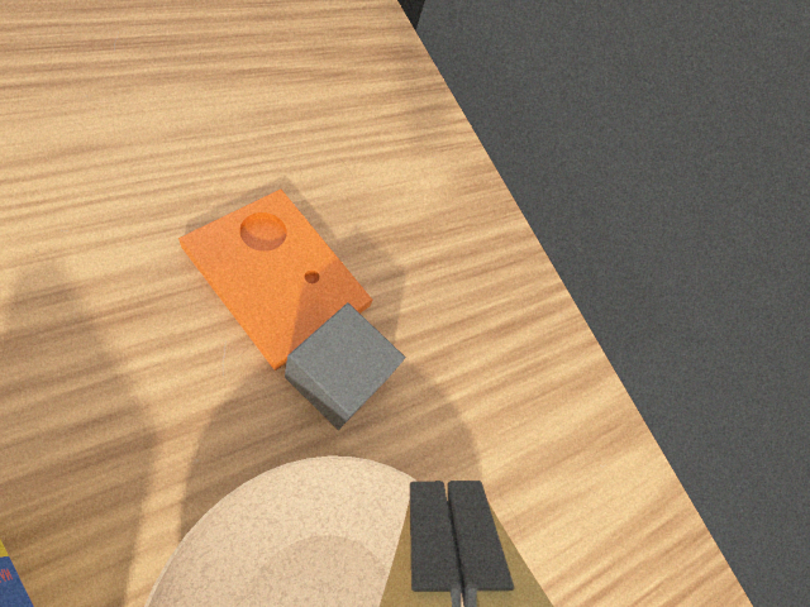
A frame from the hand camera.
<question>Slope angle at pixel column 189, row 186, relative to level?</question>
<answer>0°</answer>
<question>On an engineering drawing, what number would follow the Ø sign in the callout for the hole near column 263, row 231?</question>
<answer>1.0 in</answer>
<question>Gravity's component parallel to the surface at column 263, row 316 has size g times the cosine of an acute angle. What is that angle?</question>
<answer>90°</answer>
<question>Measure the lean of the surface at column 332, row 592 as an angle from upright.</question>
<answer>90°</answer>
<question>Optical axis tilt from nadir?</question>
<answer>29°</answer>
